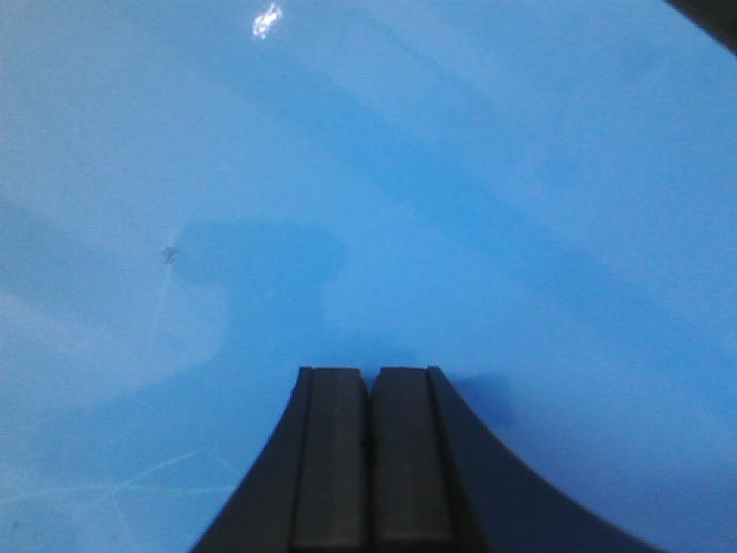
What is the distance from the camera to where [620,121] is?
0.417 ft

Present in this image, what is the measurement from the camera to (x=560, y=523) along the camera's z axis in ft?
0.22

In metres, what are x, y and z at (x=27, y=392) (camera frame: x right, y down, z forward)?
(-0.078, 0.031, 0.131)

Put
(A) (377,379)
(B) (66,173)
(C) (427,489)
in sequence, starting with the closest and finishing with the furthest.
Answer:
1. (C) (427,489)
2. (A) (377,379)
3. (B) (66,173)

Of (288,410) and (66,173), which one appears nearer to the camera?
(288,410)

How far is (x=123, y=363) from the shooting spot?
0.13 m

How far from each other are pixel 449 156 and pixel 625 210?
4.1cm

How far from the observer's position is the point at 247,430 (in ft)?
0.42

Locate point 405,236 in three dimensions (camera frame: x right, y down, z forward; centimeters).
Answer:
(0.9, -0.5, 12.9)

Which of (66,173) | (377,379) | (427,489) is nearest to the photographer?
(427,489)

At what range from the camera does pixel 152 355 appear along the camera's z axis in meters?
0.13

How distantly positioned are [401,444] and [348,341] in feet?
0.14

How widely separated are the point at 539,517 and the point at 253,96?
103 mm

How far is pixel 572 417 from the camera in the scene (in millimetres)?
128

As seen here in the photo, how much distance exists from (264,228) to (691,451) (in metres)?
0.11

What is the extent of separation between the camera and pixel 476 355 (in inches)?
5.07

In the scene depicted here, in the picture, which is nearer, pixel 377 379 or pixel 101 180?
pixel 377 379

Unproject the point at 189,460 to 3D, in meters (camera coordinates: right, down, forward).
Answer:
(-0.041, 0.046, 0.130)

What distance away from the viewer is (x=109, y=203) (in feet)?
0.43

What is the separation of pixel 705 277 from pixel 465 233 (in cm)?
5.3

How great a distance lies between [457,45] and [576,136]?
33 mm

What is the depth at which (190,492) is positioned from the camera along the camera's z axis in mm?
130
